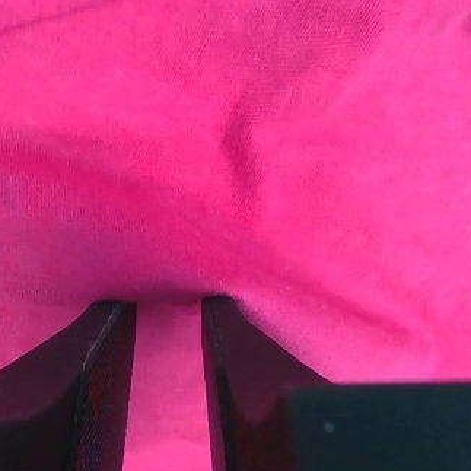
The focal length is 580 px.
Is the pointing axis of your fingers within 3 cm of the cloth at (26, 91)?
no
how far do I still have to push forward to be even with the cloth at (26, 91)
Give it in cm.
2.2 cm more.
